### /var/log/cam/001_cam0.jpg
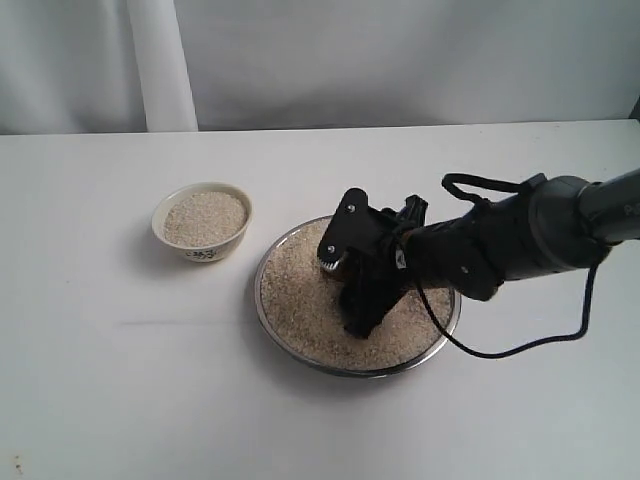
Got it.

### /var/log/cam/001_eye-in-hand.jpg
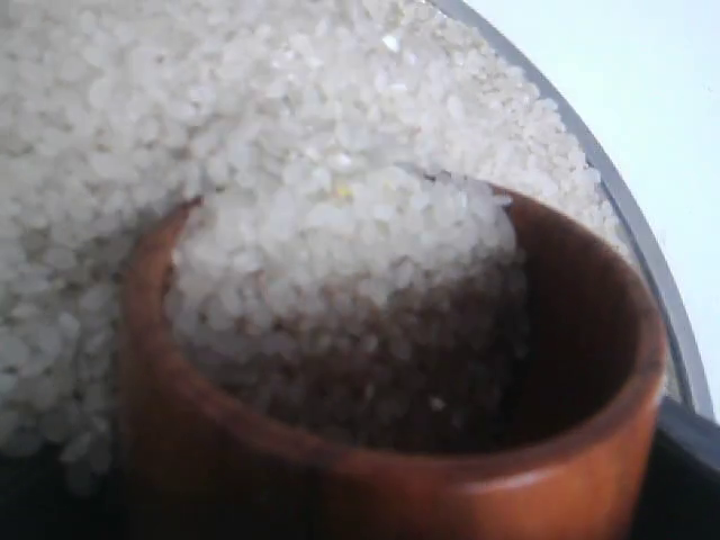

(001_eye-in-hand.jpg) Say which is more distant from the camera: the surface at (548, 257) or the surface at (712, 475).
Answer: surface at (548, 257)
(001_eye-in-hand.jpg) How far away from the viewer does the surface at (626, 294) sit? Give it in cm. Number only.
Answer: 8.7
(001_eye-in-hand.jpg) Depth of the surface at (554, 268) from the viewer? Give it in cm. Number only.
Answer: 10.0
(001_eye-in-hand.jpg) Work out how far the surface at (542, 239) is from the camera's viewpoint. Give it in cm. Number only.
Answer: 10.1
